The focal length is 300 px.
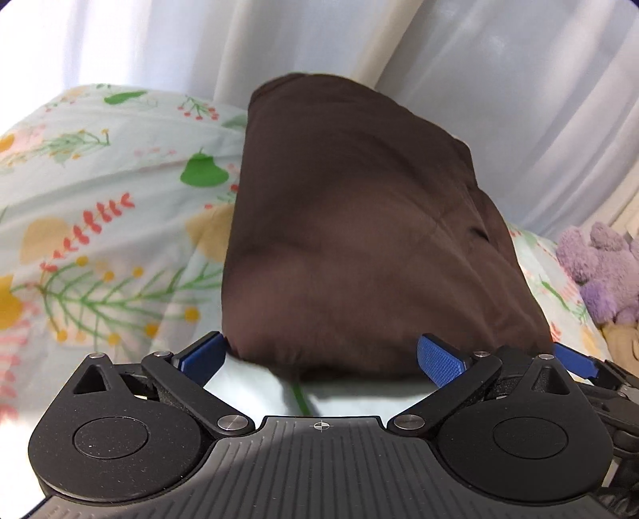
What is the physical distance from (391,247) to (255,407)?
138mm

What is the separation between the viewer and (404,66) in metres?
0.42

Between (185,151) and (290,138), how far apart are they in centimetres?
18.5

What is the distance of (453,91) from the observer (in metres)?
0.45

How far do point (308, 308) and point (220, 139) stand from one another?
32.4 centimetres

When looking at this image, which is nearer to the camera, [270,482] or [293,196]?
[270,482]

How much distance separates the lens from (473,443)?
4.9 centimetres

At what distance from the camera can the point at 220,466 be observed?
4.6 centimetres

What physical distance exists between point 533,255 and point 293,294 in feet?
1.74

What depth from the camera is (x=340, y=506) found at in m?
0.04

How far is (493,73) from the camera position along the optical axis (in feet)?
1.31

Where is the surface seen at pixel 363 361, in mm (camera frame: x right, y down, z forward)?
(24, 55, 162)

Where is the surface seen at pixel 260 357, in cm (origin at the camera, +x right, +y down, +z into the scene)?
(-3.1, 4.8, 14.7)

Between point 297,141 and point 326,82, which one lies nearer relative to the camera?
point 297,141

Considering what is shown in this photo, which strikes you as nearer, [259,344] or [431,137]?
[259,344]

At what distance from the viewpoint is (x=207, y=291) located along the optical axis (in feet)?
0.74

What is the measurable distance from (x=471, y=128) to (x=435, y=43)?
19.2 cm

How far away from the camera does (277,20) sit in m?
0.36

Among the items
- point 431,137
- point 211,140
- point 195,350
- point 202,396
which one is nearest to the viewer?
point 202,396

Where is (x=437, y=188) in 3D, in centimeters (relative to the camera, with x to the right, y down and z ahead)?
(10.4, -6.7, 24.2)

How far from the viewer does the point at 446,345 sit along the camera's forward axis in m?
0.12

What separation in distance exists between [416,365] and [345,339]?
0.06 metres

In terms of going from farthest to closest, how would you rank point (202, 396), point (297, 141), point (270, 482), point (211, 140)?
point (211, 140) → point (297, 141) → point (202, 396) → point (270, 482)
